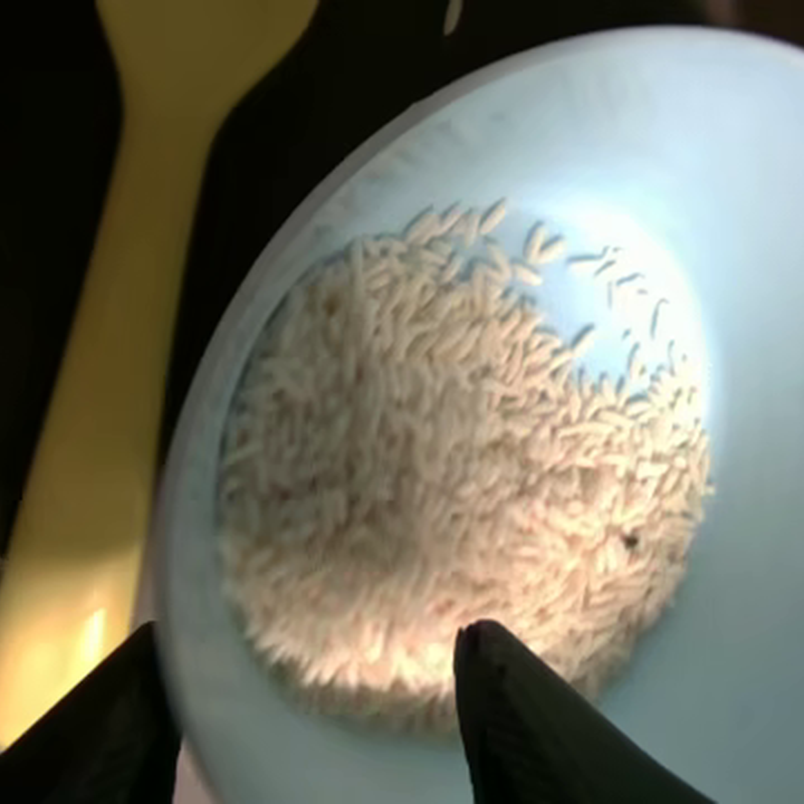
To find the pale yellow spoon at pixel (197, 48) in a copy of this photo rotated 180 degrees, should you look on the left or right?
right

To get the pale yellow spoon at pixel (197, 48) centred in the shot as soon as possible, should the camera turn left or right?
left

